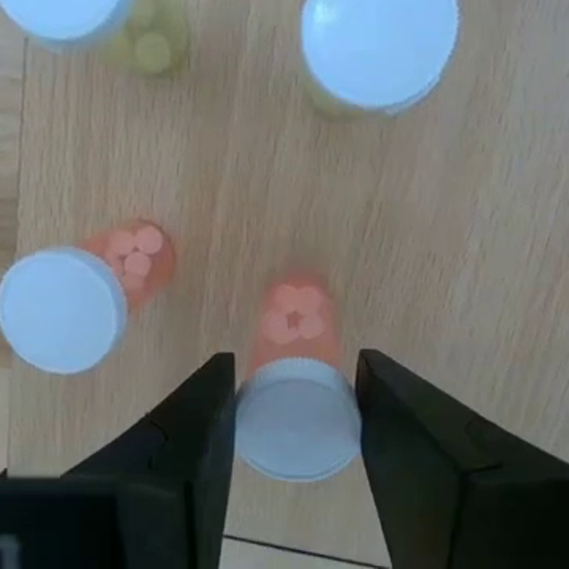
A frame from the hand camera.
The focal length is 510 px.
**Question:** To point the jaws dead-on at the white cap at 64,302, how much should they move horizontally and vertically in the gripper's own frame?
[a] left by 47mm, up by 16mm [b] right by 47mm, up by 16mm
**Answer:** [a]

